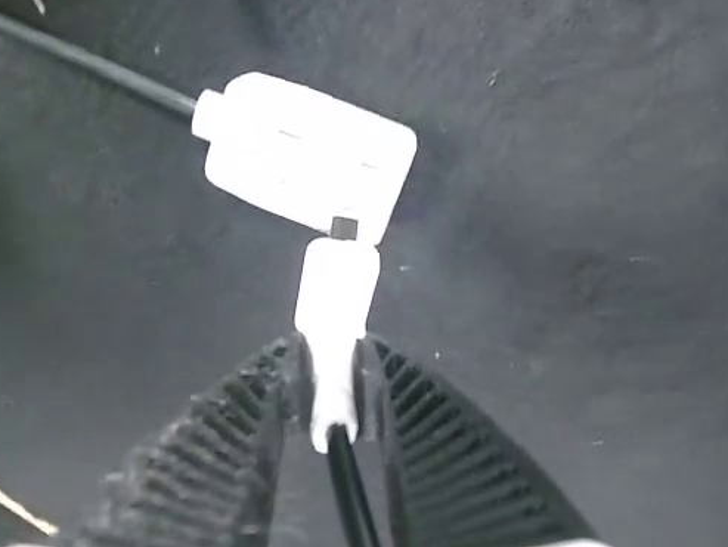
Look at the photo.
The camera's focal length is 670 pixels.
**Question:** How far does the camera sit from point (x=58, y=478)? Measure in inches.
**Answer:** I'd say 9.2 inches.

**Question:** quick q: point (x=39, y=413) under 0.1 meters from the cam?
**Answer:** no

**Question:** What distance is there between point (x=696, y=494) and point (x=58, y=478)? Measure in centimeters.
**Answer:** That's roughly 21.8 centimeters.

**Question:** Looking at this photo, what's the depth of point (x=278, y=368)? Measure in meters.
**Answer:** I'd say 0.122 meters.

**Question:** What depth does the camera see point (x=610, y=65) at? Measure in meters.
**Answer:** Somewhere near 0.173 meters.

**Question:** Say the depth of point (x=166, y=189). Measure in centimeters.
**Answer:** It's about 19.1 centimeters away.

